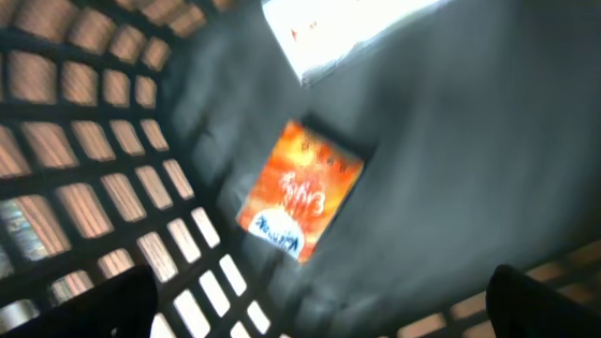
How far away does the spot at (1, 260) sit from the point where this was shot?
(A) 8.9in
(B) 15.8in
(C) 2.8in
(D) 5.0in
(D) 5.0in
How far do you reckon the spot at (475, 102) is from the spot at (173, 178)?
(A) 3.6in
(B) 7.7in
(B) 7.7in
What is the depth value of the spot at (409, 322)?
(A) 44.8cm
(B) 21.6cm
(B) 21.6cm
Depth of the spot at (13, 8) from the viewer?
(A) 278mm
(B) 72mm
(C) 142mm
(C) 142mm
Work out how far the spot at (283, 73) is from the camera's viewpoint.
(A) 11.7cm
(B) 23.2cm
(B) 23.2cm
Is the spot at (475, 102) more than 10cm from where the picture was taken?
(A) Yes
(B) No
(A) Yes
